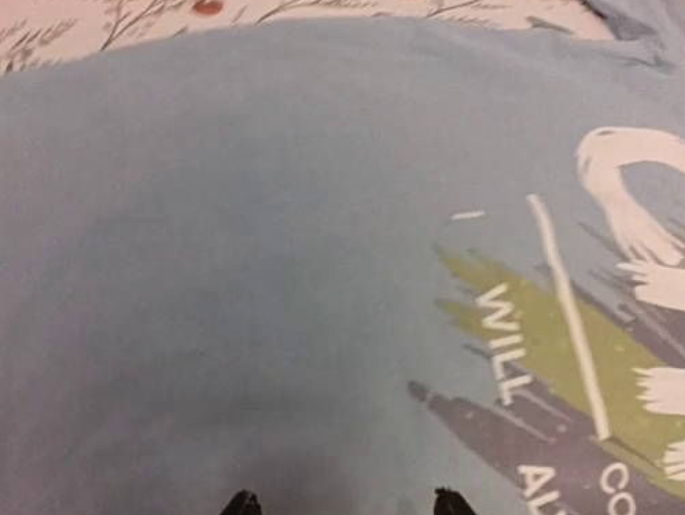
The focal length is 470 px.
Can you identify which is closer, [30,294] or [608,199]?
[30,294]

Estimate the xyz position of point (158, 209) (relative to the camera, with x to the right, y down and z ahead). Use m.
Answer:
(-0.064, -0.017, 0.155)

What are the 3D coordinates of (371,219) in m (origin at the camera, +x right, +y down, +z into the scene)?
(0.010, -0.013, 0.161)

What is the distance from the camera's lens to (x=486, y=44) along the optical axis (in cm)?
20.6

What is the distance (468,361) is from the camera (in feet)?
0.48

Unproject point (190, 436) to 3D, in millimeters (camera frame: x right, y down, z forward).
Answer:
(-45, 53, 127)

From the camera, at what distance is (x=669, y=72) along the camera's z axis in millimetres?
228

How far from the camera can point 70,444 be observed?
12.1cm

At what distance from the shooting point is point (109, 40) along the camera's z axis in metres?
0.19

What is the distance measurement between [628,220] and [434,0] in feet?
0.48

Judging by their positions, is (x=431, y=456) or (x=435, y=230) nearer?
(x=431, y=456)

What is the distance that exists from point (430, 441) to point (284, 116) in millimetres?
128

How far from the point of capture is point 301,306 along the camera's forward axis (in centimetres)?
14.7

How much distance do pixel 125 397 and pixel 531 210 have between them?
15.8 cm

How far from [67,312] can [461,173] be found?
0.15m

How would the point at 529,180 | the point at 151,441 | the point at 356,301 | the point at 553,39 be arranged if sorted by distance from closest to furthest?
the point at 151,441
the point at 356,301
the point at 529,180
the point at 553,39

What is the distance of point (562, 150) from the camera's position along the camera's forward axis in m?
0.18

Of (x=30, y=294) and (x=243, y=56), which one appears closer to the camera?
(x=30, y=294)

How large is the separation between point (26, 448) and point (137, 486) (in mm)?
41

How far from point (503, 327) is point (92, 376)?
0.14 meters

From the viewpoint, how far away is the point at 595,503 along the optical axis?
0.13 meters

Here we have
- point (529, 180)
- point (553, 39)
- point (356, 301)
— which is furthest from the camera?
point (553, 39)

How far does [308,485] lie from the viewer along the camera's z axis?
0.12 metres
